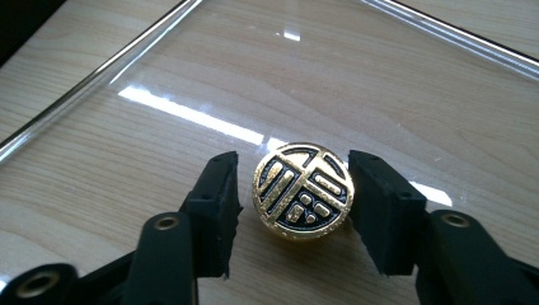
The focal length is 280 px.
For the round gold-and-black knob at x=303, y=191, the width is 3.0 centimeters.
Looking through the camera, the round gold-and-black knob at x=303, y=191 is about 8.2 centimeters away.
